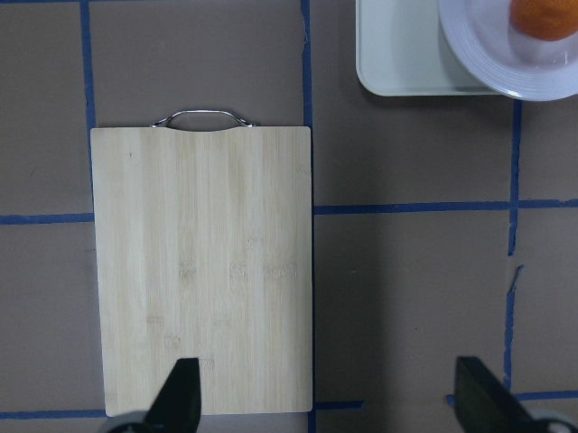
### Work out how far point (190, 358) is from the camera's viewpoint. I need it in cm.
around 47.9 centimeters

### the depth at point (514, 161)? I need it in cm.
around 48.7 centimeters

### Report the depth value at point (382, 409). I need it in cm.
around 51.2 centimeters

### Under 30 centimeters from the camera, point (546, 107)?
no

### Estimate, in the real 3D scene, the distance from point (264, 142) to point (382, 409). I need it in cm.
around 35.1 centimeters

